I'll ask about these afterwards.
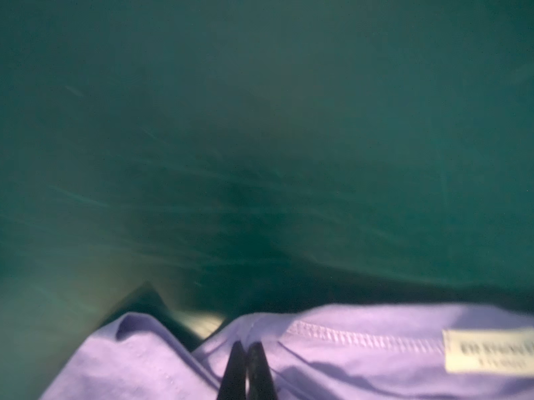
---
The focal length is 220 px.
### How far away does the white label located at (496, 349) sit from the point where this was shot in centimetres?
Looks like 11.4 centimeters.

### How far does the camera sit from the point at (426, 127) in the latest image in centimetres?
Approximately 9.9 centimeters.

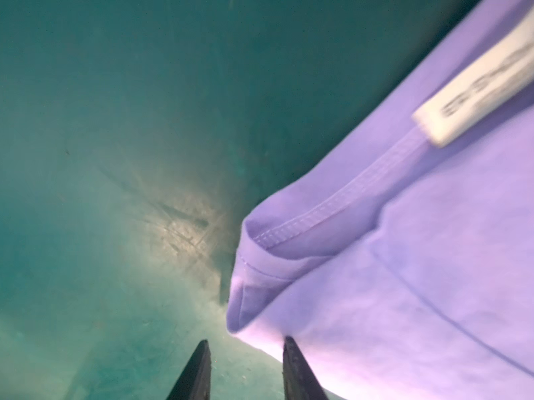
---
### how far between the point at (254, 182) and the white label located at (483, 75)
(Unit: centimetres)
That's roughly 7.9 centimeters.

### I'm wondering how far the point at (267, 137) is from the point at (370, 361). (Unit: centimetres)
I get 10.5 centimeters.

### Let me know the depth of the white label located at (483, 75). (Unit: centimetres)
Close to 7.6 centimeters.

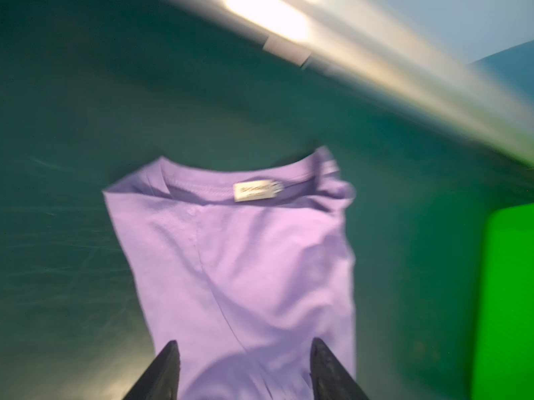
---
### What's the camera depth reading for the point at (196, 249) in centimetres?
Estimated at 18.6 centimeters.

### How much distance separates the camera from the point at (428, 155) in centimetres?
That's 32.7 centimeters.

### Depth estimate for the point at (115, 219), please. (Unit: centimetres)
I'd say 16.3 centimeters.

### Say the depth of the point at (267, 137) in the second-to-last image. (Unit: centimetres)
Around 8.8 centimeters.

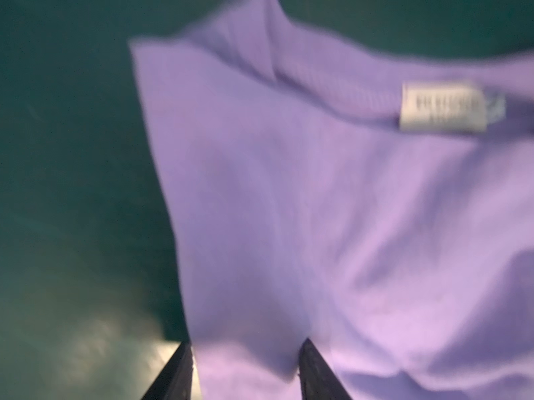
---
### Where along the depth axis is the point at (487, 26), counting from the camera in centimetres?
10.1 centimeters, roughly.

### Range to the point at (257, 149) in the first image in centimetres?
9.2 centimeters or so.

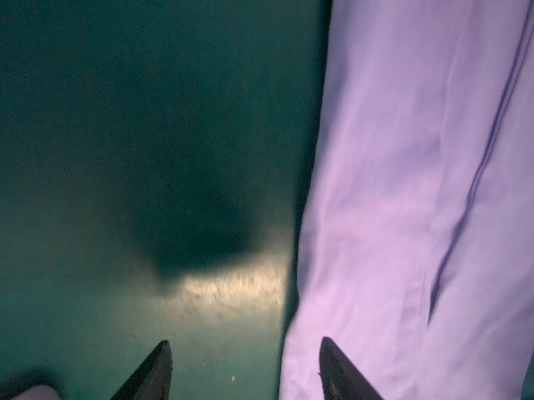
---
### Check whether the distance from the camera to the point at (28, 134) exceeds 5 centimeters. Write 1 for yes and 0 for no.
1

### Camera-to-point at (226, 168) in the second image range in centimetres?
Close to 9.2 centimeters.

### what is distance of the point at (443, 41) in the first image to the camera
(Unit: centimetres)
It's about 9.4 centimeters away.

